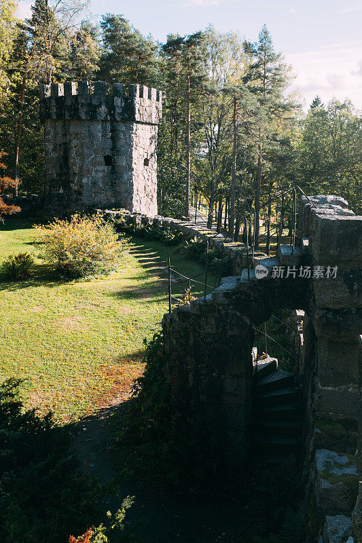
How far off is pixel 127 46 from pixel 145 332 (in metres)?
27.3

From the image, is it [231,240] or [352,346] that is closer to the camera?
[352,346]

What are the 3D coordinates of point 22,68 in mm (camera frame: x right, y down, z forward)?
(-9194, -11768, 25688)

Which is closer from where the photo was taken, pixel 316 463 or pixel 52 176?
pixel 316 463

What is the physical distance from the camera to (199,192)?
36.6m

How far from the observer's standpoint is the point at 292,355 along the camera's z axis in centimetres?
864

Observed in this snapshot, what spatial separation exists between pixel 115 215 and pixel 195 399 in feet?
45.4

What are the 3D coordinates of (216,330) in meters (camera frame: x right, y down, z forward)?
(0.50, 0.83, 6.29)

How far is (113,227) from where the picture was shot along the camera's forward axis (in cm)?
1859

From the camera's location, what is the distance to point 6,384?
7.38m

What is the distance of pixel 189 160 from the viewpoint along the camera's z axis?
26.5 metres

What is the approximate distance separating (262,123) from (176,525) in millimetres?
20880

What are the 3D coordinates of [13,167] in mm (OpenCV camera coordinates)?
(-10853, -6772, 28844)

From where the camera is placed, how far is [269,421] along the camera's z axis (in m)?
7.01

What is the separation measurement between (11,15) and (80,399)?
26.7 meters

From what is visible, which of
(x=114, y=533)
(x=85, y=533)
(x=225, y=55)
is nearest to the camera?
(x=85, y=533)

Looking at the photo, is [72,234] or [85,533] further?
[72,234]

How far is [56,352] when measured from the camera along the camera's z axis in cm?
921

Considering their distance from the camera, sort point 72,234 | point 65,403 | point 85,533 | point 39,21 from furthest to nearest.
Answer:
point 39,21, point 72,234, point 65,403, point 85,533

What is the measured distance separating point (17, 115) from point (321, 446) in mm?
27750

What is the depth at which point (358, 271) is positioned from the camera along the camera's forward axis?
520 cm

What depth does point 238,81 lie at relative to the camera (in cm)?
3228

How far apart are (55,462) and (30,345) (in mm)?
4837
